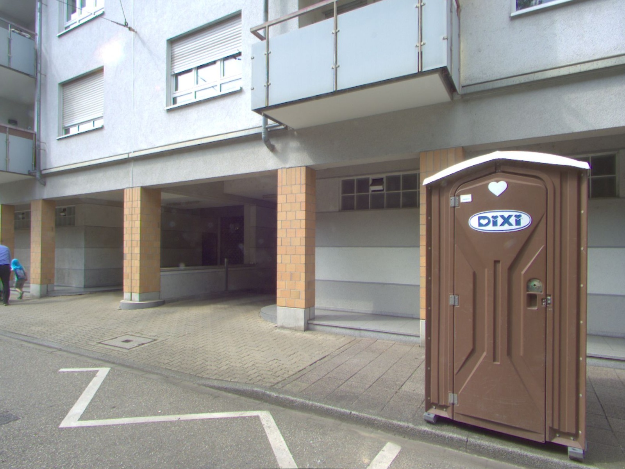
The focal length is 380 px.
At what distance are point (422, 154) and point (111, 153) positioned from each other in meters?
7.70

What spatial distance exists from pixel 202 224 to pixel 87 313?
8.79 m

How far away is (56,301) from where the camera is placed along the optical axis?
32.9 feet

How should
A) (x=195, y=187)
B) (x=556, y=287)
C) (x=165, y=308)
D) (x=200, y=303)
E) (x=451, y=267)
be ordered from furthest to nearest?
1. (x=195, y=187)
2. (x=200, y=303)
3. (x=165, y=308)
4. (x=451, y=267)
5. (x=556, y=287)

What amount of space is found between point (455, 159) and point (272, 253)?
29.7 feet

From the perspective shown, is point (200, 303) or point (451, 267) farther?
point (200, 303)

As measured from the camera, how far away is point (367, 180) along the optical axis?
25.3 feet

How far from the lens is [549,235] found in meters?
2.89

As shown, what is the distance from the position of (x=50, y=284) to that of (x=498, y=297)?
1248cm

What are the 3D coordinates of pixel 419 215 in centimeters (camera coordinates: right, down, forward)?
(195, -32, 710)

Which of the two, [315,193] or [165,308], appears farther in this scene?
[165,308]

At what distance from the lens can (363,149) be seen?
6.28m

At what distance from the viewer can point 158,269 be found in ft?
30.6

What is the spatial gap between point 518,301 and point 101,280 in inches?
516

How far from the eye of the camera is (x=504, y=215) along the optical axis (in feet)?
10.3

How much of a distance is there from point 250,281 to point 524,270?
1039cm

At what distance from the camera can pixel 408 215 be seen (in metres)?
7.22

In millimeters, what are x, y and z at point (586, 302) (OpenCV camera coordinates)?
(1925, 458, 2751)

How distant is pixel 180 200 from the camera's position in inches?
518

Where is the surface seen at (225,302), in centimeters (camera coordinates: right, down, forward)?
(-217, 163, 946)

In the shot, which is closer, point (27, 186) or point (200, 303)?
point (200, 303)

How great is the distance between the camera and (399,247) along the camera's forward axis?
729 centimetres

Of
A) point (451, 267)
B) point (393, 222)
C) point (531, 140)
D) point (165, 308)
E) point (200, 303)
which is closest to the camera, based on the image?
point (451, 267)
